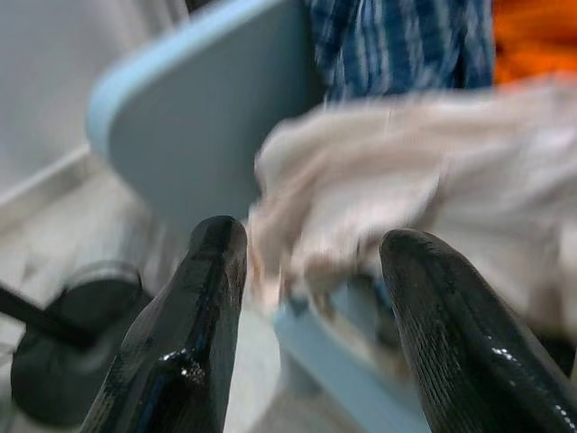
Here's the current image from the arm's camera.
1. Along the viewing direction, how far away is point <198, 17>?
Approx. 215mm
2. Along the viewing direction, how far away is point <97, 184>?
Approx. 982mm
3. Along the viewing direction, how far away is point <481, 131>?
Approx. 130mm
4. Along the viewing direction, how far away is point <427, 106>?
Approx. 147mm
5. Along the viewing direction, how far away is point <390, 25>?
Approx. 186mm
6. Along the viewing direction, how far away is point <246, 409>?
Approx. 687mm
